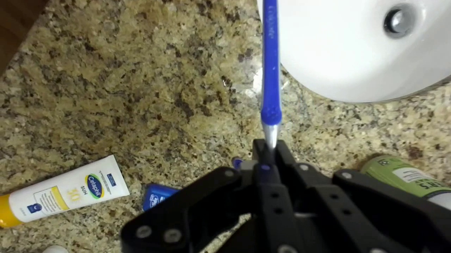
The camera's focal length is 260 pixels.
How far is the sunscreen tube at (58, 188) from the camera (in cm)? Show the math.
Actual size ≈ 4.8 cm
Edges: (55, 176), (65, 211)
Size in the image = sqrt((65 - 55)^2 + (211 - 176)^2) = 36 px
Distance = focal length * actual size / size in the image = 260 * 4.8 / 36 = 34.7 cm
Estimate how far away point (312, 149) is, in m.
0.353
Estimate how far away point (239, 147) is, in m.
0.345
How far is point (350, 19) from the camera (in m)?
0.320
